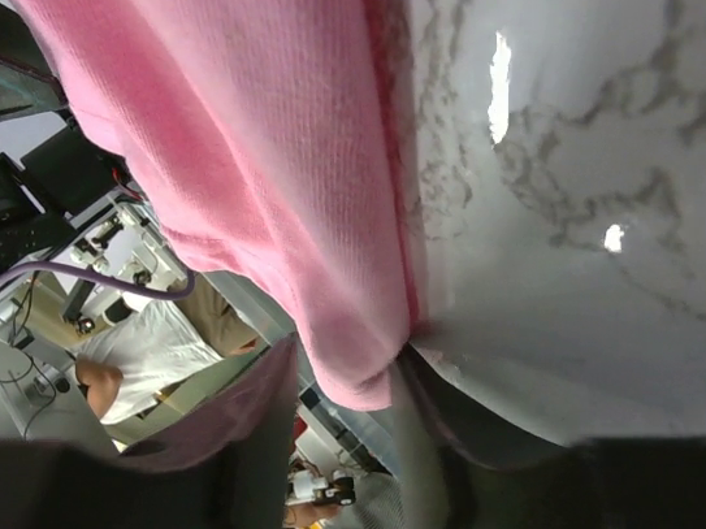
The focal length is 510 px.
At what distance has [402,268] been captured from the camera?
10.0 cm

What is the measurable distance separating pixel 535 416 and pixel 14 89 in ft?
0.803

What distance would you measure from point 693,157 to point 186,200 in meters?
0.113

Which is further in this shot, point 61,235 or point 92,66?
point 61,235

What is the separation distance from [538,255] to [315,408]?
806 millimetres

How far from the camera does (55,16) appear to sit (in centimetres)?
9.6

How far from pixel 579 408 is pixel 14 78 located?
0.249 meters

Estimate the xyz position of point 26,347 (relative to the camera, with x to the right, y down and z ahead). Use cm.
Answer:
(-56.1, 14.3, 85.6)

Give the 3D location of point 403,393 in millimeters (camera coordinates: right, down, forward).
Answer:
(11, 27, 105)

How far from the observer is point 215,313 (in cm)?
193.3

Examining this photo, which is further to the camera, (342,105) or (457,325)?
(457,325)

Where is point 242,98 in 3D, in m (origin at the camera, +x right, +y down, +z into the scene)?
(-0.015, -0.022, 0.068)

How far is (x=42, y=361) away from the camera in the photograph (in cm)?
88.6

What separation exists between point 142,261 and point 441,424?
147.8 centimetres

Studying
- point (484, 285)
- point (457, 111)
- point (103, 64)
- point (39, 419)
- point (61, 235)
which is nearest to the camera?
point (457, 111)

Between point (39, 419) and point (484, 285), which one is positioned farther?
point (39, 419)

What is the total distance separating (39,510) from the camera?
31mm

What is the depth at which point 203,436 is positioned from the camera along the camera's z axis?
7.9 centimetres

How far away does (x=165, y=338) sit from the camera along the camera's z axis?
6.248ft

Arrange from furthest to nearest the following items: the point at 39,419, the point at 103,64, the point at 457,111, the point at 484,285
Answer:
the point at 39,419, the point at 103,64, the point at 484,285, the point at 457,111

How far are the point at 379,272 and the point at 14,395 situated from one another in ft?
3.286

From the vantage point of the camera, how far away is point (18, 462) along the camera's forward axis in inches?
1.31

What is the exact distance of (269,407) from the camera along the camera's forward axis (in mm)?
93
